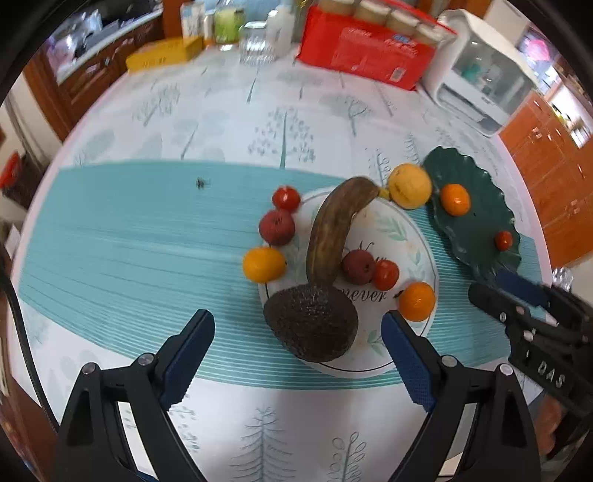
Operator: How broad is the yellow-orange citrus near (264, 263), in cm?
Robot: 3.7 cm or so.
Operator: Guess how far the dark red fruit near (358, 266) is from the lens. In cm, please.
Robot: 19.6 cm or so.
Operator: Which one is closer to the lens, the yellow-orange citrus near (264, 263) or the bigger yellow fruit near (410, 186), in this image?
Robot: the yellow-orange citrus
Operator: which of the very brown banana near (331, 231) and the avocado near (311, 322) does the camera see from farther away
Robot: That would be the very brown banana.
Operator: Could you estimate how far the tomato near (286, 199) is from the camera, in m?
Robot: Roughly 0.215 m.
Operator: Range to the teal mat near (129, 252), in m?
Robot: Maybe 0.195 m.
